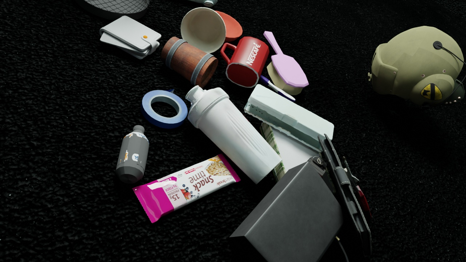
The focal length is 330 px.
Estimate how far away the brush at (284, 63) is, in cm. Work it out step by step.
Opposite edges: (263, 33), (307, 85)
Real size across the view ≈ 19.5 cm
Size in the image = √((307 − 263)² + (85 − 33)²) = 68 px
Distance = focal length × real size / size in the image = 330 × 19.5 / 68 = 94.6 cm
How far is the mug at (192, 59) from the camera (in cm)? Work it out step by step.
Opposite edges: (162, 48), (212, 74)
Real size across the view ≈ 13.3 cm
Size in the image = √((212 − 162)² + (74 − 48)²) = 56 px
Distance = focal length × real size / size in the image = 330 × 13.3 / 56 = 78.4 cm
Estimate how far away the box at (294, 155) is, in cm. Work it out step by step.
Opposite edges: (262, 122), (290, 169)
Real size across the view ≈ 11.8 cm
Size in the image = √((290 − 262)² + (169 − 122)²) = 55 px
Distance = focal length × real size / size in the image = 330 × 11.8 / 55 = 70.8 cm
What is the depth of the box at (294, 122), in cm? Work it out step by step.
Opposite edges: (250, 95), (331, 139)
Real size across the view ≈ 20.3 cm
Size in the image = √((331 − 250)² + (139 − 95)²) = 92 px
Distance = focal length × real size / size in the image = 330 × 20.3 / 92 = 72.8 cm
